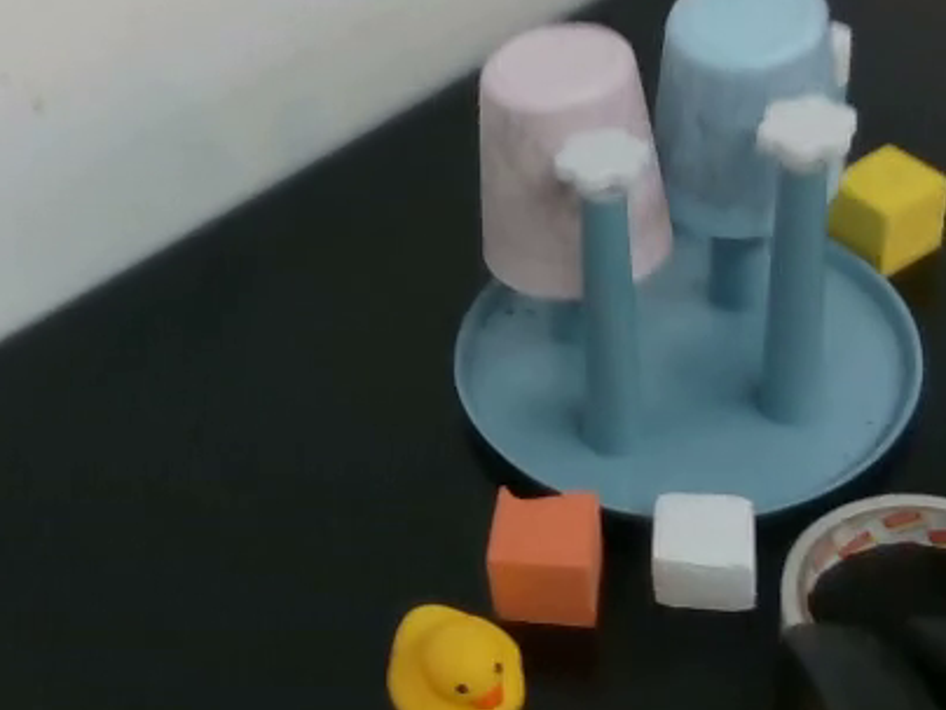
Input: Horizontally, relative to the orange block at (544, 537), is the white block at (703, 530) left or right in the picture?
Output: Right
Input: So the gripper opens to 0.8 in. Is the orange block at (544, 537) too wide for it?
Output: Yes
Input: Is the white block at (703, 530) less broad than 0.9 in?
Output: No
